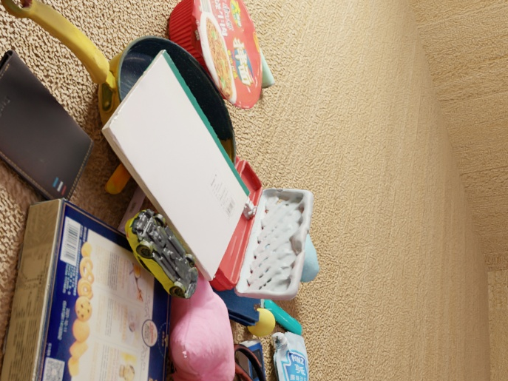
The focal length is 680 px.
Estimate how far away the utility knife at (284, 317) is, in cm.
105.5
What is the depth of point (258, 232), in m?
0.848
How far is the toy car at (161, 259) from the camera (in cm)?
68.4
